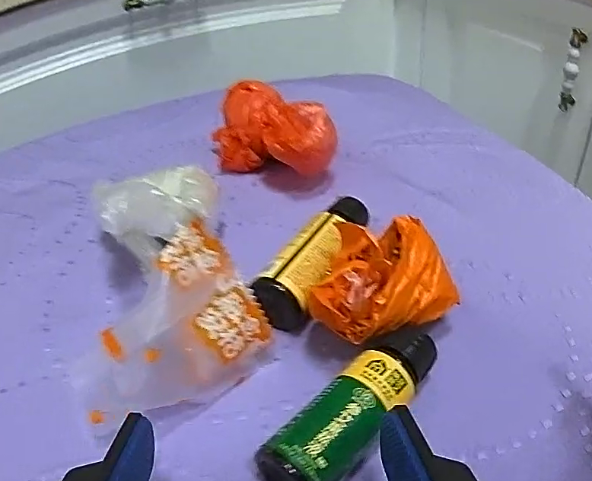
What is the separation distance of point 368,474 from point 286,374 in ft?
0.156

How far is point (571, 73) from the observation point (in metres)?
0.509

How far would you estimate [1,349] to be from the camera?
171mm

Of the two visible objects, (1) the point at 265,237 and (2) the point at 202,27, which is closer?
(1) the point at 265,237

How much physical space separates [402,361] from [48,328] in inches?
5.84

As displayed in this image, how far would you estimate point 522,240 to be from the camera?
220 millimetres

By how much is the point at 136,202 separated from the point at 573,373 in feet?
0.596

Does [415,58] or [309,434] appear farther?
[415,58]

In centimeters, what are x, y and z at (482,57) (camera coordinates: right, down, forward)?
(29.4, -29.7, 66.1)

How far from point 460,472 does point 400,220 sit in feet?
0.339

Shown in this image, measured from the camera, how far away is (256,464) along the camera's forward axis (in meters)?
0.134

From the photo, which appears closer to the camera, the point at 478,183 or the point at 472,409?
the point at 472,409

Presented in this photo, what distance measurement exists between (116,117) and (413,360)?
13.09 inches

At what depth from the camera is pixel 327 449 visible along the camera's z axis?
0.117 meters

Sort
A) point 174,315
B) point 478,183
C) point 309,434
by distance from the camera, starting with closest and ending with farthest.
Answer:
point 309,434, point 174,315, point 478,183

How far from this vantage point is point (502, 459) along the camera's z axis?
0.431 feet

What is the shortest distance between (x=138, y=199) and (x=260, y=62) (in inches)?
22.92

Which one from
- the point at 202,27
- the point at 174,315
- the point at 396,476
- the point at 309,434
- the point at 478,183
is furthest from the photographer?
the point at 202,27

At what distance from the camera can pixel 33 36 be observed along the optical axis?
0.485 m

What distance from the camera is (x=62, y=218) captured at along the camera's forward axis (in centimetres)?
25.1

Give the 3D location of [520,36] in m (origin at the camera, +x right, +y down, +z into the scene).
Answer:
(0.327, -0.306, 0.579)

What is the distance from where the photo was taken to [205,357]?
14.6 centimetres

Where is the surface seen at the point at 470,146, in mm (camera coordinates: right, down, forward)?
(121, -68, 306)
